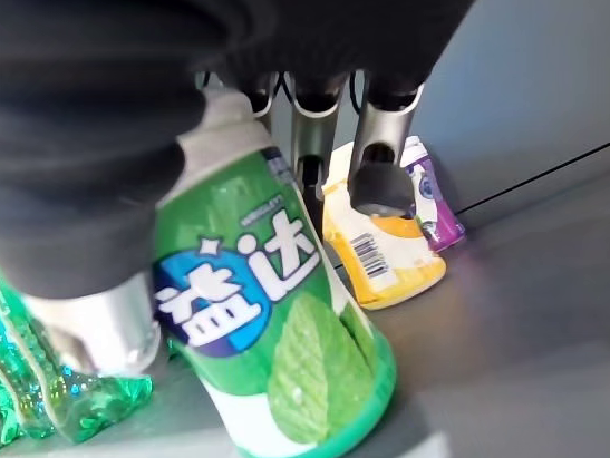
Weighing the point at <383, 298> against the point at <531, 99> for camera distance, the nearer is the point at <383, 298>.
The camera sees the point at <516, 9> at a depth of 29.3 centimeters.
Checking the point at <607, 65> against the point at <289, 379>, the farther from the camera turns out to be the point at <607, 65>.
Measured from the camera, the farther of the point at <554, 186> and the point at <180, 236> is the point at <554, 186>.
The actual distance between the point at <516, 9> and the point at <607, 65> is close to 8.1 centimeters.
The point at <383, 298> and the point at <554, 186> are 20.8 centimeters apart.
